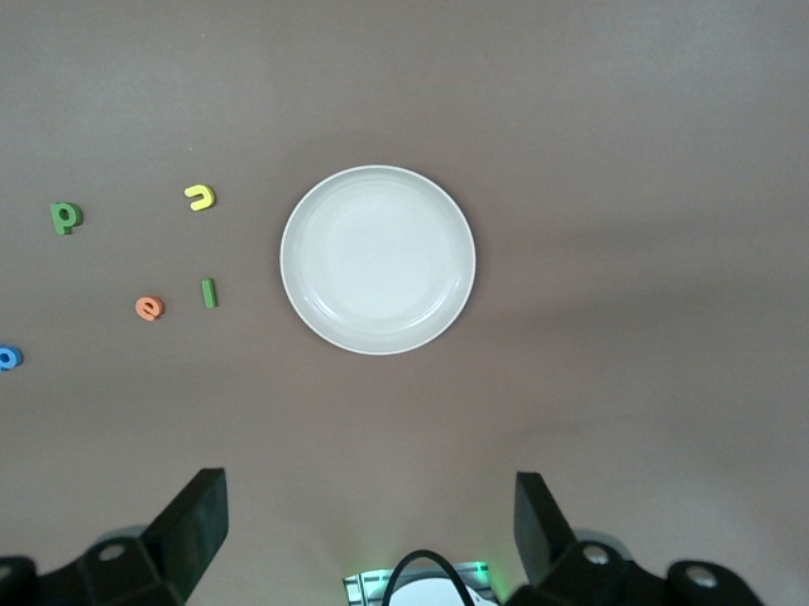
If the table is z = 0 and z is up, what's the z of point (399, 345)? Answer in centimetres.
1.7 cm
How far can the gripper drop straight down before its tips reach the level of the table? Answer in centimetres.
37.3 cm
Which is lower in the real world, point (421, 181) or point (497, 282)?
Point (497, 282)
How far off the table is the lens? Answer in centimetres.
50.9 cm
